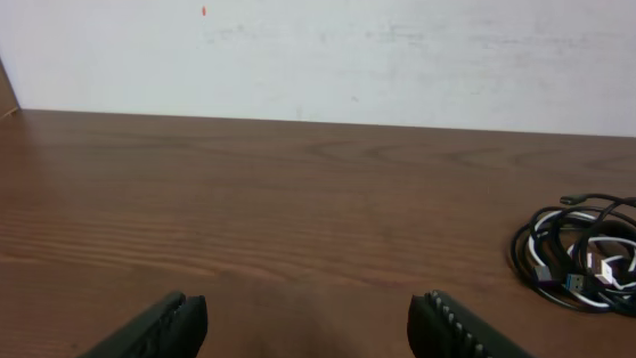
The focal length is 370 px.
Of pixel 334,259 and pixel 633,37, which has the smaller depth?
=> Pixel 334,259
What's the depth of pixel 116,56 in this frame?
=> 57.4cm
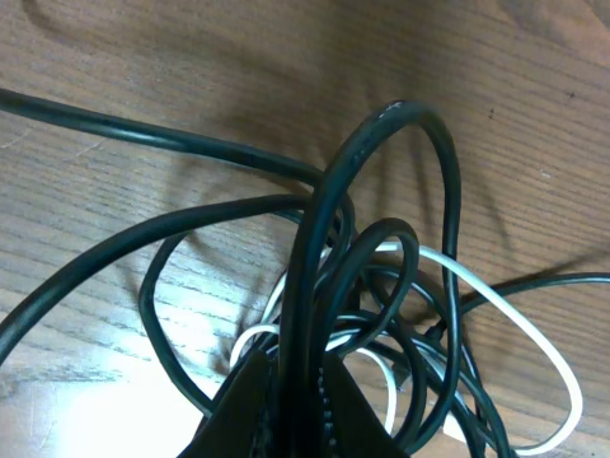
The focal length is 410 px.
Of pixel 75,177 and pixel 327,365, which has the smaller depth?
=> Pixel 327,365
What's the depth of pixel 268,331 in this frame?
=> 16.6cm
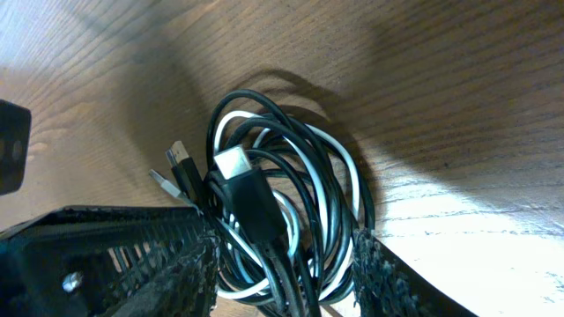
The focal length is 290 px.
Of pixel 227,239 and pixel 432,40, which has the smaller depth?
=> Pixel 432,40
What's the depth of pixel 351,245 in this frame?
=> 12.6cm
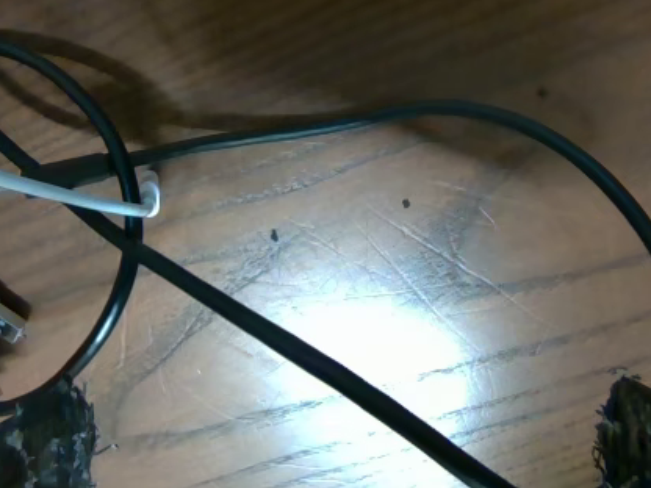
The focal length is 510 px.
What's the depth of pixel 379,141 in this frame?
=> 15.8cm
